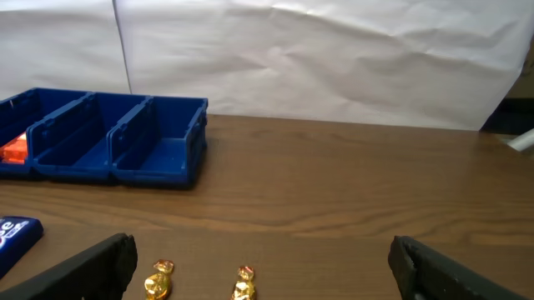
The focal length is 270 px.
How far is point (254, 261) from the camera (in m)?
0.28
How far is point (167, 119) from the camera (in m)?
0.47
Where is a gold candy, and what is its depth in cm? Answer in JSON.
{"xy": [158, 283], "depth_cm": 24.2}
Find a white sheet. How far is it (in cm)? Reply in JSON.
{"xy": [409, 62], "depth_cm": 55.7}
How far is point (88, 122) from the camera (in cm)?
43.5
